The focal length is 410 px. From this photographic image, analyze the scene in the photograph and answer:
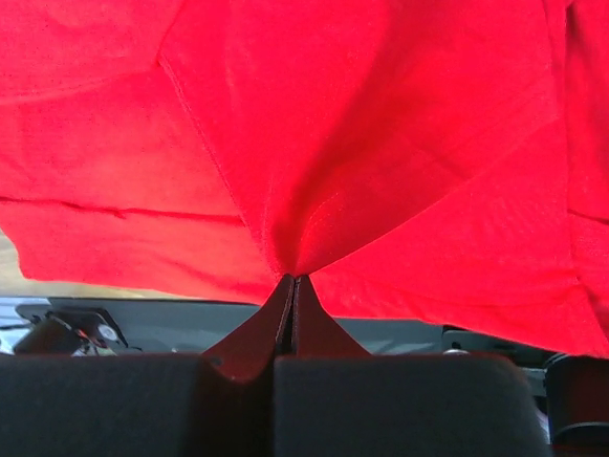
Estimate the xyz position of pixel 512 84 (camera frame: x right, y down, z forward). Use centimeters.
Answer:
(9.6, -6.7, 18.7)

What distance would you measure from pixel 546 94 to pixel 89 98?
0.290 meters

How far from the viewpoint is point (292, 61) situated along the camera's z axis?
0.216 meters

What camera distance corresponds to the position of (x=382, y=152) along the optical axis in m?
0.218

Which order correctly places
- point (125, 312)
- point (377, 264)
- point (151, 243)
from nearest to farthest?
point (377, 264), point (151, 243), point (125, 312)

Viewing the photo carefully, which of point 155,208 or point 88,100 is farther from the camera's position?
point 155,208

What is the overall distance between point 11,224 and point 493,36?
486 millimetres

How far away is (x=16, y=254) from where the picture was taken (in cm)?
50.6

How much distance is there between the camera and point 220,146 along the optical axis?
0.257 m

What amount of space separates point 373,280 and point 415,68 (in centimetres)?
15.8

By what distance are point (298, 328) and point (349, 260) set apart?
0.210 m

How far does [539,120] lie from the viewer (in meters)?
0.195

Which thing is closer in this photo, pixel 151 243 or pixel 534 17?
pixel 534 17

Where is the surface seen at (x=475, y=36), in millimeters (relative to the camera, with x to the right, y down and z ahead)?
(76, -86, 181)

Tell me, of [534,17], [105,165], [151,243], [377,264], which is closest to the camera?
[534,17]

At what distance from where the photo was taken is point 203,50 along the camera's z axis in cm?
23.2

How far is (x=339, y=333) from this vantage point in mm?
90

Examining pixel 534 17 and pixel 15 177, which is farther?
pixel 15 177

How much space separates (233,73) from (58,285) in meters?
0.424

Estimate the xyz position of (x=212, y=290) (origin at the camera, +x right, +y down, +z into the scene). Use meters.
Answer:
(-0.088, 0.060, 0.396)

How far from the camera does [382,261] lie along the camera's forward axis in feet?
0.949

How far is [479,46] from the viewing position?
7.20 inches

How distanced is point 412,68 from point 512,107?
0.051 meters
